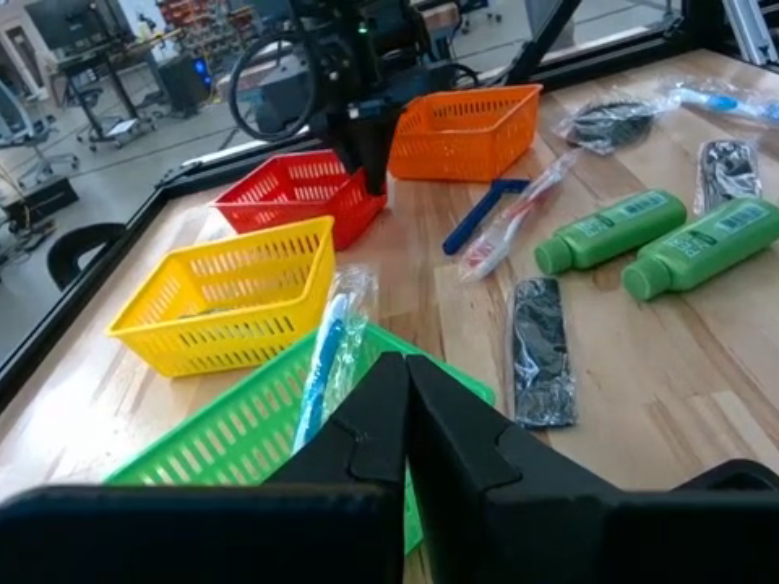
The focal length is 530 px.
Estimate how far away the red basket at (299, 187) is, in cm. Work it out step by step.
Physical span ≈ 14.4 cm
Edge pixels: (236, 184), (380, 208)
Span in pixels = √((380 − 236)² + (208 − 184)²) = 146 px
Distance from the camera = focal length × physical span ÷ span in pixels = 530 × 14.4 ÷ 146 = 52.3 cm
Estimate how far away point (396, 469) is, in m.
0.062
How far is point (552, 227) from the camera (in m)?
0.403
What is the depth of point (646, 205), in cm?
34.6
